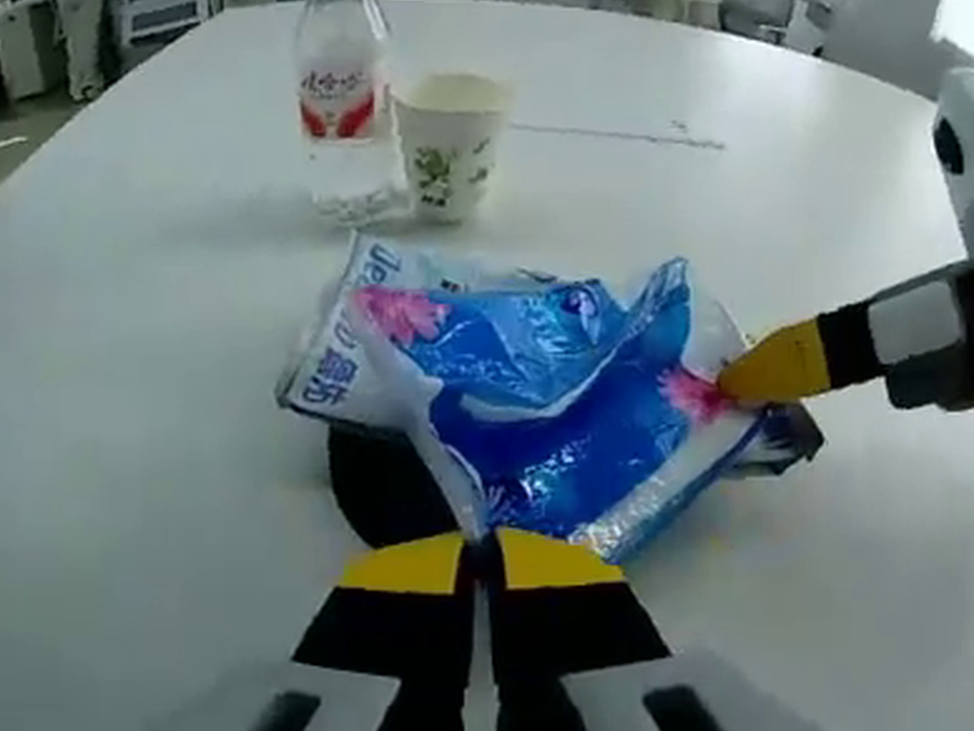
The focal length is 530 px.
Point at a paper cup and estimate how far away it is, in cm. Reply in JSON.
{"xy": [450, 116], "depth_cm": 28.1}
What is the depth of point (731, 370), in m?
0.182
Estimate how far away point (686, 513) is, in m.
0.200
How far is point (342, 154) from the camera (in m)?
0.293
